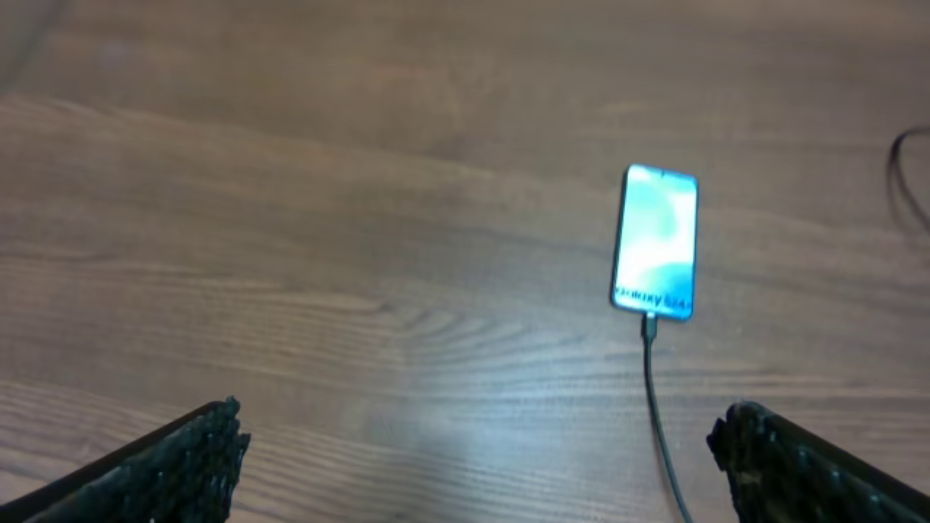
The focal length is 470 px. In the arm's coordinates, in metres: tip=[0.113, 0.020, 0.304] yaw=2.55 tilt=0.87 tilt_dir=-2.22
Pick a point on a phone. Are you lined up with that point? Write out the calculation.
Phone: pixel (657, 227)
Spot straight below the gripper: (437, 456)
Gap right in the image ≈ 0.209 m
Gap up in the image ≈ 0.212 m
Image right, in the arm's axes = (cos(yaw), sin(yaw)) = (cos(2.55), sin(2.55)) = (-0.830, 0.558)
Image up, in the arm's axes = (-sin(yaw), cos(yaw)) = (-0.558, -0.830)
Move = gap right × image right + gap up × image up = 0.209 × (-0.830, 0.558) + 0.212 × (-0.558, -0.830) = (-0.292, -0.059) m
New position = tip + move = (0.113, 0.020) + (-0.292, -0.059) = (-0.179, -0.039) m
Length of the move = √((-0.292)² + (-0.059)²) = 0.298 m
Lined up (within 0.02 m)? 0.298 ≥ 0.02, so no
